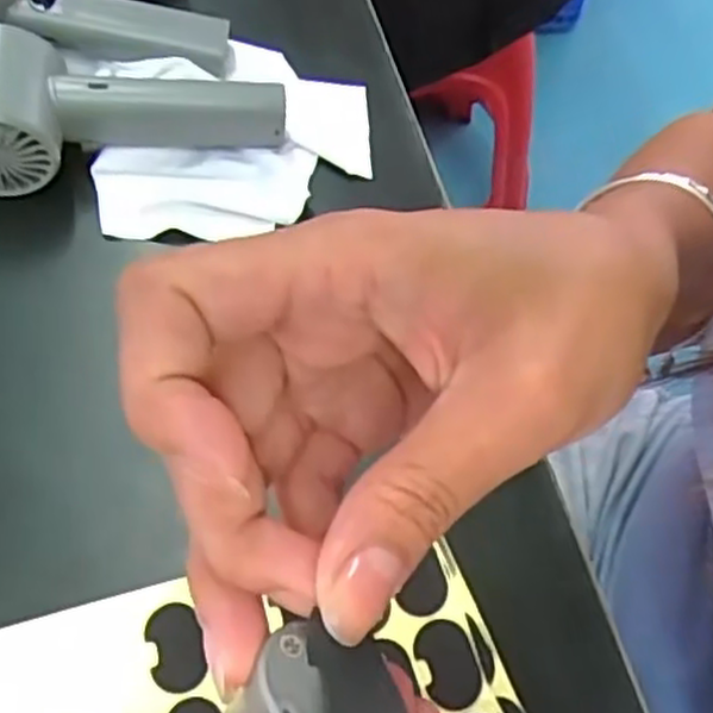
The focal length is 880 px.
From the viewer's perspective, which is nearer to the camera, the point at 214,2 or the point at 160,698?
the point at 160,698

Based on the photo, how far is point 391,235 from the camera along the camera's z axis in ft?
0.547

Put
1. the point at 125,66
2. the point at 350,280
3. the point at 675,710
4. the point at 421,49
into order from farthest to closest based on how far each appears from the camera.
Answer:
the point at 421,49 > the point at 125,66 > the point at 675,710 > the point at 350,280

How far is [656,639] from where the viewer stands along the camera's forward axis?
0.358 m

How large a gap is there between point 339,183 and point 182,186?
0.245 feet

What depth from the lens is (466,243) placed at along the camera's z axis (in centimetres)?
17.2

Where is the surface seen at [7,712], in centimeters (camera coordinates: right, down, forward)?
(-11.5, 11.7, 29.9)

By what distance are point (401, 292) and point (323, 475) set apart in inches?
2.13

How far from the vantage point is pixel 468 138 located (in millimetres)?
1347

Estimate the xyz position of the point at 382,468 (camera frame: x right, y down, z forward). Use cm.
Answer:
(0.5, 2.1, 17.0)

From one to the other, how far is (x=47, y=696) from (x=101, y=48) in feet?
0.968

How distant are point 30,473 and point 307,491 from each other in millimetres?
196

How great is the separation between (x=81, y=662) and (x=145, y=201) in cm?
20.0

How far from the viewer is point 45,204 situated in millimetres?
401

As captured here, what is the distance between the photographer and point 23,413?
0.367m

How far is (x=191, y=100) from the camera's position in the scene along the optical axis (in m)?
0.403

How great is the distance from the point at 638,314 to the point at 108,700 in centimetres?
22.2

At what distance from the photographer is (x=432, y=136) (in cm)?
137.8

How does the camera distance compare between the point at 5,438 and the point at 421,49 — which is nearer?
the point at 5,438

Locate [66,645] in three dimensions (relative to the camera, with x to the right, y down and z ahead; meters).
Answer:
(-0.099, 0.098, 0.308)

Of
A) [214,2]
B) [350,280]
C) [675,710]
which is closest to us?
[350,280]

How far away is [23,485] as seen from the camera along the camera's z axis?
35.0 cm

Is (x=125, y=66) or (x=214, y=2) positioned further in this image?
(x=214, y=2)
